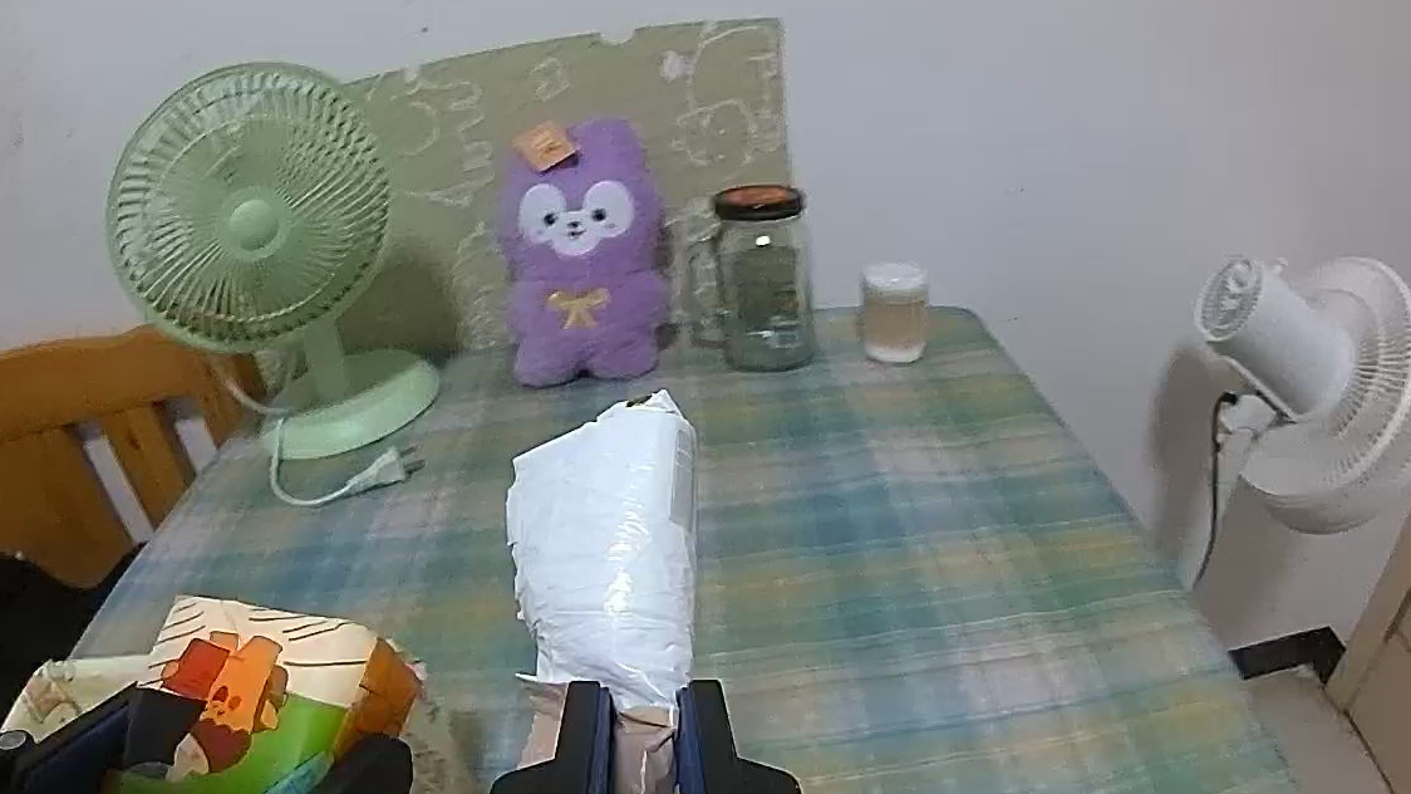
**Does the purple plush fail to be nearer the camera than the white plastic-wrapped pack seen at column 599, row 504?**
Yes.

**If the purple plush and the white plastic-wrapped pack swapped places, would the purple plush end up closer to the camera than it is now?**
Yes.

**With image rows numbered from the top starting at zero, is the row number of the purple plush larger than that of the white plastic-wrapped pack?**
No.

